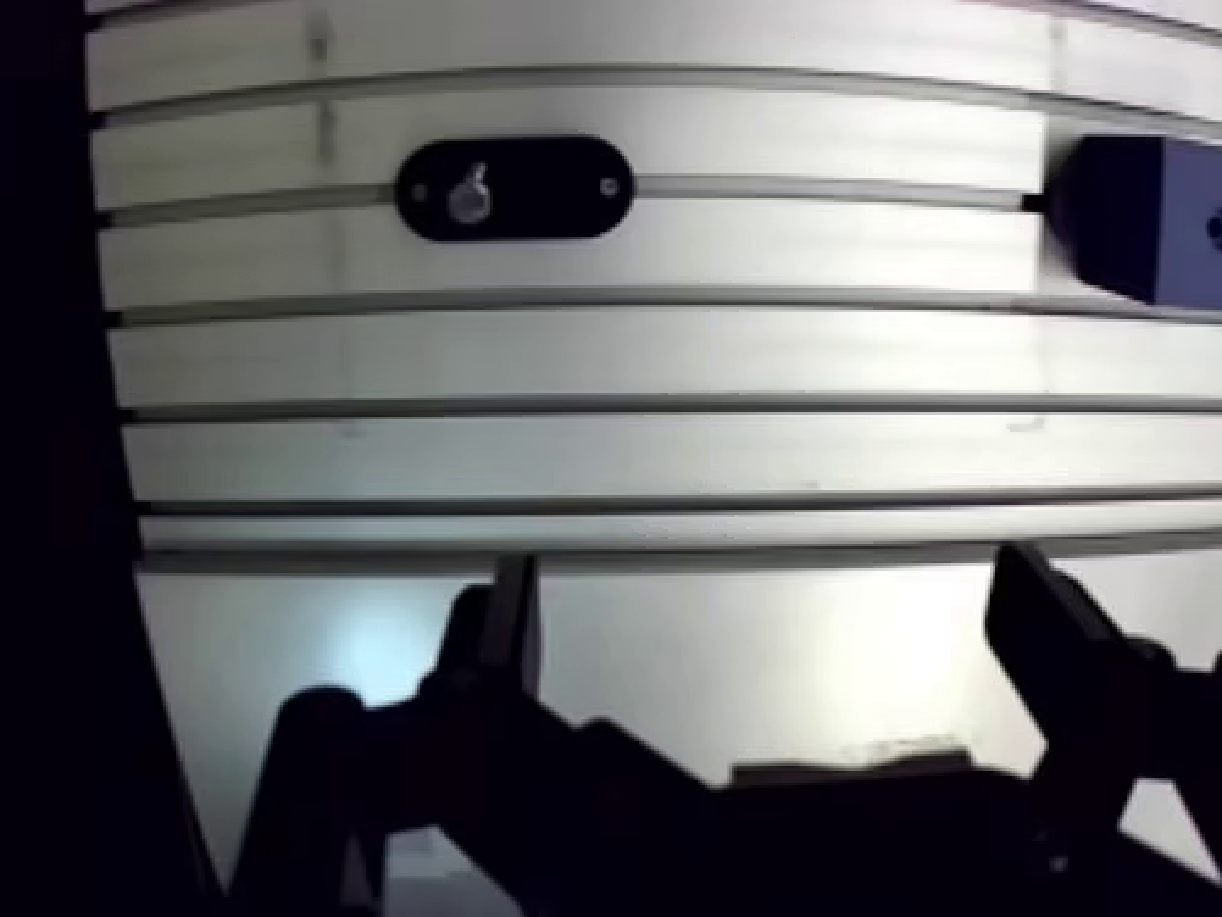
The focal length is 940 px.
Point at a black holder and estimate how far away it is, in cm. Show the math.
Location: (513, 191)
Endpoints: (393, 193), (634, 184)
Span in the image = √((634 - 393)² + (193 - 184)²) = 241 px
True span ≈ 10.5 cm
Depth = focal length × true span / span in the image = 940 × 10.5 / 241 = 41.0 cm
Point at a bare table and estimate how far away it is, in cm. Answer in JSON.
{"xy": [676, 452], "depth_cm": 44.0}
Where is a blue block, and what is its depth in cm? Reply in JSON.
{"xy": [1174, 218], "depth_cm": 33.5}
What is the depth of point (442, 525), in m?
0.450
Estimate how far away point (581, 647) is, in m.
0.457
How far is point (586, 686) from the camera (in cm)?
46.4
